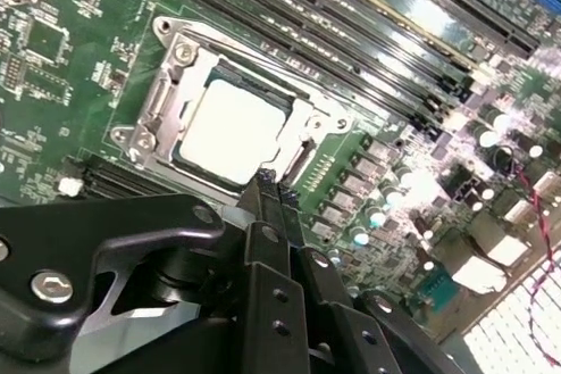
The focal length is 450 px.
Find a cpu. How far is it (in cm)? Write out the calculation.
Position in the image: (229, 133)
Endpoints: (194, 114), (274, 155)
Size in pixels = sqrt((274 - 194)**2 + (155 - 114)**2) = 90 px
Actual size ~ 4.3 cm
Distance = focal length * actual size / size in pixels = 450 * 4.3 / 90 = 21.5 cm
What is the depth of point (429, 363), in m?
0.101
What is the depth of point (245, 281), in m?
0.096
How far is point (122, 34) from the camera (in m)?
0.198
